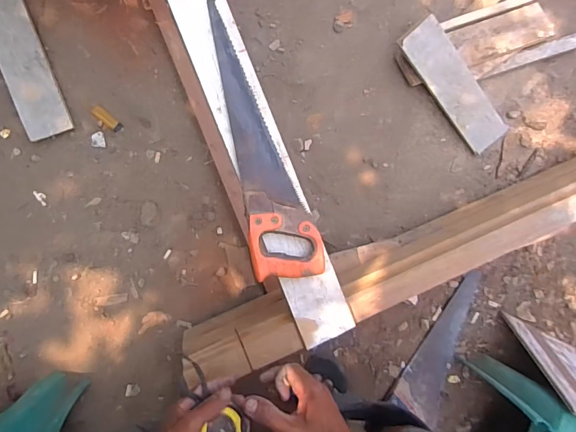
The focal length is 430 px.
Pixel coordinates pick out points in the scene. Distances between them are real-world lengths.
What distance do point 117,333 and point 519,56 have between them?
1.126 meters

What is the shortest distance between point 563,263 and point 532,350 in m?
0.277

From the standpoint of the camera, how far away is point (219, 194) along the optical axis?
3.155 feet

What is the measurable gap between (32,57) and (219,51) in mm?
468

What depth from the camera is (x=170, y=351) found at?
36.86 inches

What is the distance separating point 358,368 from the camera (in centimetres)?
100.6

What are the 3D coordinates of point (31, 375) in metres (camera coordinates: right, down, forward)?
(-0.543, 0.335, 0.877)

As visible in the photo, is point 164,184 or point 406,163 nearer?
point 164,184

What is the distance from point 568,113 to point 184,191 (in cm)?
94.4

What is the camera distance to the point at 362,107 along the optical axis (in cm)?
100.4

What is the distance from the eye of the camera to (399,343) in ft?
3.342

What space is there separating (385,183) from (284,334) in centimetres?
48.1

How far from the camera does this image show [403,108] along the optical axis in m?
1.018

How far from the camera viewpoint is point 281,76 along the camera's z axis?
3.213 ft

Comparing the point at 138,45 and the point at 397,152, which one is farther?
the point at 397,152

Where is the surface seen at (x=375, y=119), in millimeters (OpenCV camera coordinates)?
(203, -229, 1012)

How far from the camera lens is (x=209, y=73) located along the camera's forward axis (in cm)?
66.0

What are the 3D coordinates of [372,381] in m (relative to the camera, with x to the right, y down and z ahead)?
(0.188, 0.374, 1.007)

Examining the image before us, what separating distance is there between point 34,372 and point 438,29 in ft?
3.708

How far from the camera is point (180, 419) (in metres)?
0.531

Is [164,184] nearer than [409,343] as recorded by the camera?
Yes
